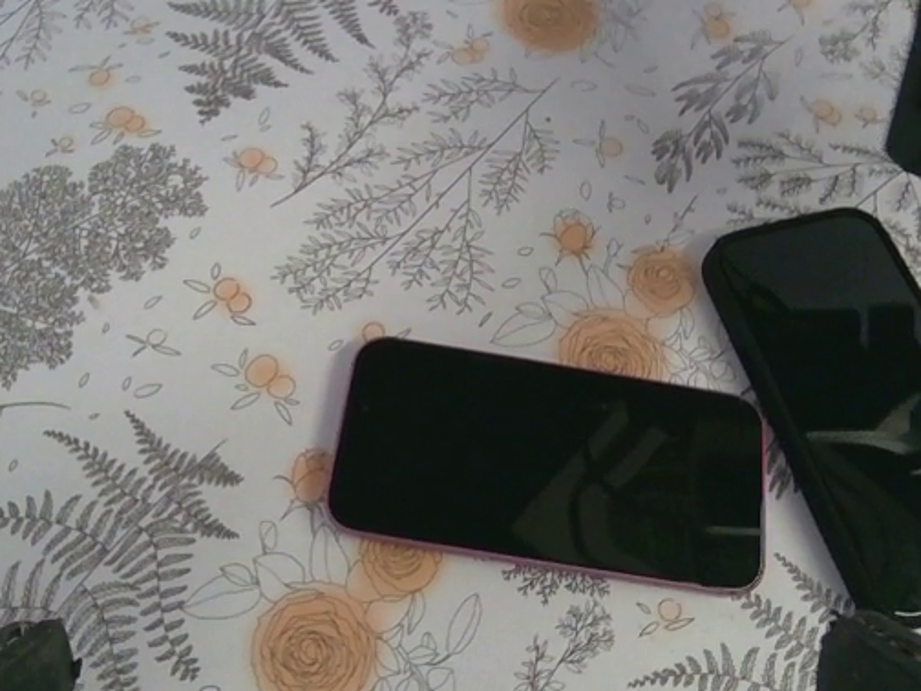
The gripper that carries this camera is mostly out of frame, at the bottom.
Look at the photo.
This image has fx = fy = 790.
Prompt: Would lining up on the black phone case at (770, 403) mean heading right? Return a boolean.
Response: true

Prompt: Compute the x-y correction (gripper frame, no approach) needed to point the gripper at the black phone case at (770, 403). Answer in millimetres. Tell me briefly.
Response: The gripper should go 119 mm right and 56 mm down.

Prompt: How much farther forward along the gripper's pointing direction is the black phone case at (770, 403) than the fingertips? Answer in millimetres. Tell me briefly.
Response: Still 183 mm.

